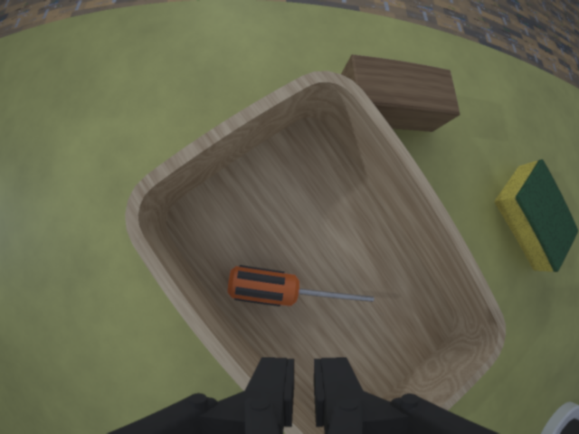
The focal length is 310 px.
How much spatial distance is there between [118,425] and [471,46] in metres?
0.49

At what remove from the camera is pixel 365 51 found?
0.24 m

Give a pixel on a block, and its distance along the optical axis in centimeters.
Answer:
(405,91), 19.0 centimeters

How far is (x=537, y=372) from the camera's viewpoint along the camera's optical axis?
23.6 centimetres

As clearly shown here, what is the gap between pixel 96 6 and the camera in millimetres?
1115

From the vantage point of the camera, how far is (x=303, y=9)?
23.5 centimetres

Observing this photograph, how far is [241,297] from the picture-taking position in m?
0.19

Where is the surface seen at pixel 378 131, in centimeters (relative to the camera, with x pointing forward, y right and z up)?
(17.1, 5.2, 5.0)

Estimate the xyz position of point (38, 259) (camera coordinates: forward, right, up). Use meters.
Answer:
(0.192, -0.203, -0.034)

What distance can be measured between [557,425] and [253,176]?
1.505 ft

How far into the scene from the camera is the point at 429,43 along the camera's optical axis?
0.815 feet

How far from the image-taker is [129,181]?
0.21m

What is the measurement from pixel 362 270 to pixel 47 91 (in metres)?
0.31

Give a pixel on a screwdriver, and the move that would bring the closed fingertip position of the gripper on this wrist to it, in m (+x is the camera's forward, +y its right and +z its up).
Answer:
(274, 287), offset (0.094, -0.014, 0.007)

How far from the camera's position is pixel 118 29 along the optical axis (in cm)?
21.4

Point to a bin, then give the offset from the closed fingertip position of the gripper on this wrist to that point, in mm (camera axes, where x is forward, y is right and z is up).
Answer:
(328, 229), offset (124, 23, 42)

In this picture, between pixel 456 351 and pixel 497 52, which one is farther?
pixel 497 52

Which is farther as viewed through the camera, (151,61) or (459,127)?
(459,127)

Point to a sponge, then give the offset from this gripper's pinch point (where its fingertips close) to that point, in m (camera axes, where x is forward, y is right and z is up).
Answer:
(537, 216), offset (0.115, 0.211, 0.051)

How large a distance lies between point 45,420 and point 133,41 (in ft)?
1.14

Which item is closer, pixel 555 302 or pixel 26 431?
pixel 26 431
